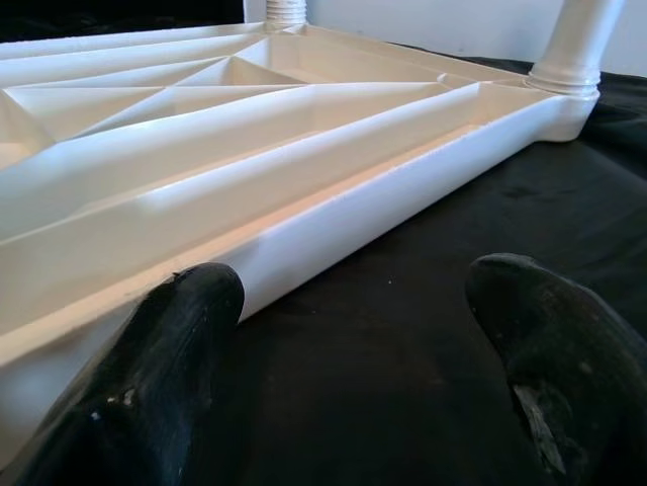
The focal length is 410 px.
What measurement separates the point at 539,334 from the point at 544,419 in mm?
15

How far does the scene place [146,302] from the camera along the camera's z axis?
0.076 metres

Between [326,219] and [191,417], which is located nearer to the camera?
[191,417]

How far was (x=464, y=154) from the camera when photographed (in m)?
0.187

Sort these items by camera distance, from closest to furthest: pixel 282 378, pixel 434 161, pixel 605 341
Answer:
1. pixel 605 341
2. pixel 282 378
3. pixel 434 161

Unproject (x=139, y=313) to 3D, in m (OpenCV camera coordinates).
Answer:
(-0.032, 0.013, 0.071)

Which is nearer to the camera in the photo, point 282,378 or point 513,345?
point 513,345

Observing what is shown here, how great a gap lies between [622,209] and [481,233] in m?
0.087

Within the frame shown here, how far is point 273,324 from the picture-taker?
143 millimetres

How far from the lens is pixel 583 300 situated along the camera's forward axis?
69 millimetres

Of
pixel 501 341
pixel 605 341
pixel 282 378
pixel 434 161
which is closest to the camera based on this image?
pixel 605 341

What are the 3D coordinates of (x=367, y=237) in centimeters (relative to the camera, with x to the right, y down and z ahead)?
(1.8, 0.0, 16.4)

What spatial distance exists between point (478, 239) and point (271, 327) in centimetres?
10.8

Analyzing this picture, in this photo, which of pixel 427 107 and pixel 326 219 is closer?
pixel 326 219

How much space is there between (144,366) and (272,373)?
0.225 feet

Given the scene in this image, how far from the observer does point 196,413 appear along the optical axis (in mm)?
73

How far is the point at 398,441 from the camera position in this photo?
0.338 ft

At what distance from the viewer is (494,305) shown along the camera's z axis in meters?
0.087

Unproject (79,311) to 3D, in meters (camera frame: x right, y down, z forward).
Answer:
(-0.055, 0.016, 0.092)

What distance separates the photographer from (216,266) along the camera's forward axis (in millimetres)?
96

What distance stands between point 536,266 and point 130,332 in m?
0.079

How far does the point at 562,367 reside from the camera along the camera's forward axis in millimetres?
67

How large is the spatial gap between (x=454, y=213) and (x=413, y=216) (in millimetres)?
25
